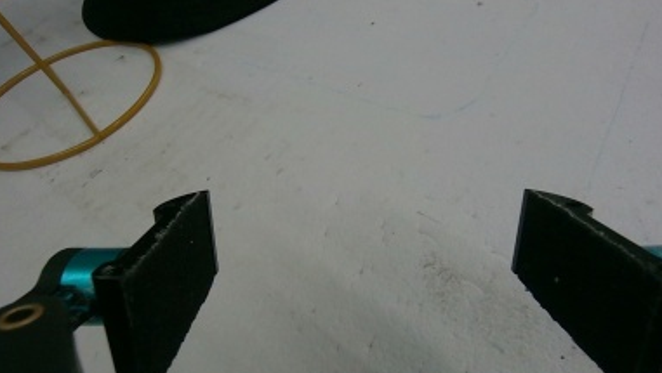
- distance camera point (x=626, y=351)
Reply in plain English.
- It's roughly 0.068 m from the lens.
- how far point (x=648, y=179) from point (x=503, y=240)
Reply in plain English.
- Roughly 0.079 m in a straight line.
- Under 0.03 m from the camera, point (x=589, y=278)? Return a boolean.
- false
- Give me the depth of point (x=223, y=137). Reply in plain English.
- Looks like 0.245 m.
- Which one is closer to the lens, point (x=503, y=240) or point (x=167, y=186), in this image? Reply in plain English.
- Closer: point (x=503, y=240)
